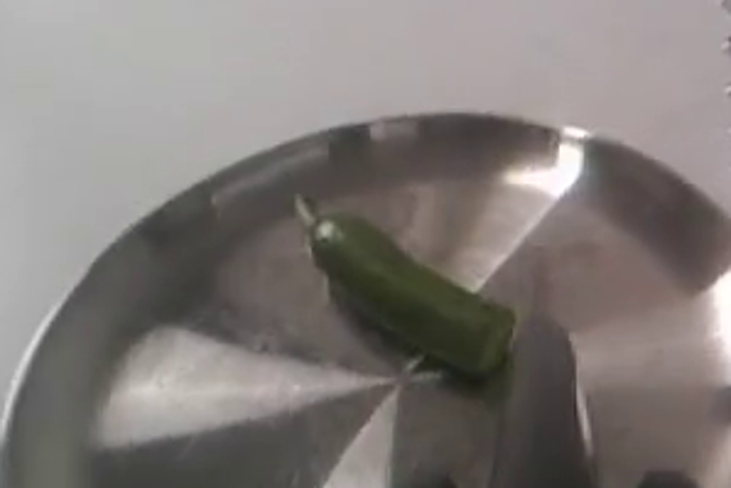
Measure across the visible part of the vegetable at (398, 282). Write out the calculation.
Actual size ≈ 2.8 cm
Endpoints: (373, 323), (414, 259)
Apparent size = √((414 − 373)² + (323 − 259)²) = 76 px
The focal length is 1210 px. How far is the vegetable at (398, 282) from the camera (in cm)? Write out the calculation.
Distance from the camera = focal length × actual size / apparent size = 1210 × 2.8 / 76 = 44.6 cm
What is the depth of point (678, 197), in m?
0.455
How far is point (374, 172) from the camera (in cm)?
49.3
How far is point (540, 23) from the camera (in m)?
0.583
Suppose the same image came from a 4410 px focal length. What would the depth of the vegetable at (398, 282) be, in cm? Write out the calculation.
Distance from the camera = focal length × actual size / apparent size = 4410 × 2.8 / 76 = 162.5 cm
